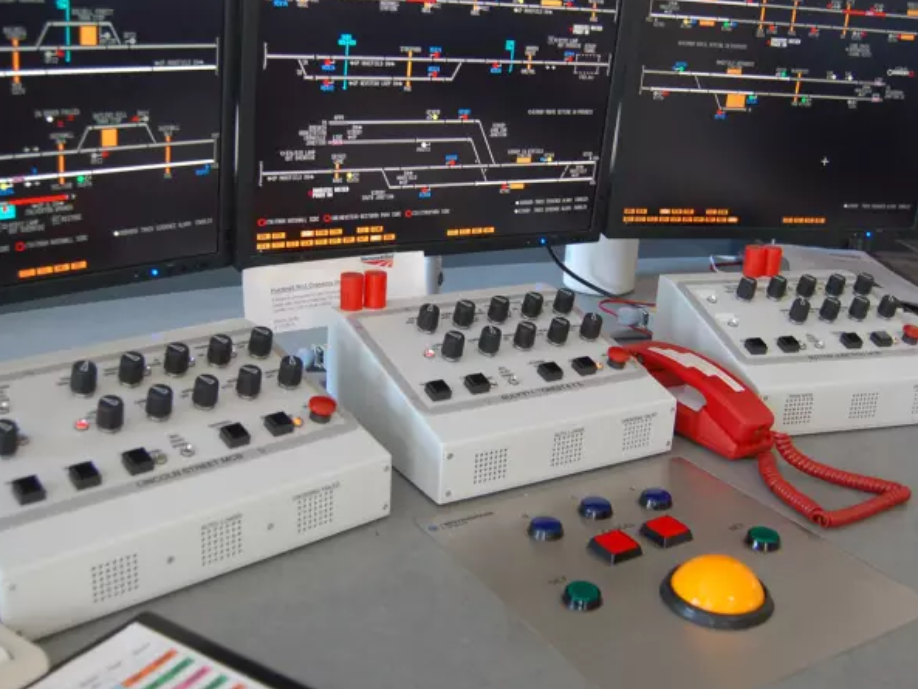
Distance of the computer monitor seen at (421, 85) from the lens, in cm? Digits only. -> 164.5
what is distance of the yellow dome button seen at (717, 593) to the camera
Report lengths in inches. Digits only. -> 53.5
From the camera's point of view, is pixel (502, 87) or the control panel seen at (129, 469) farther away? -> pixel (502, 87)
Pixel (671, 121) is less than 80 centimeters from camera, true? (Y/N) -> N
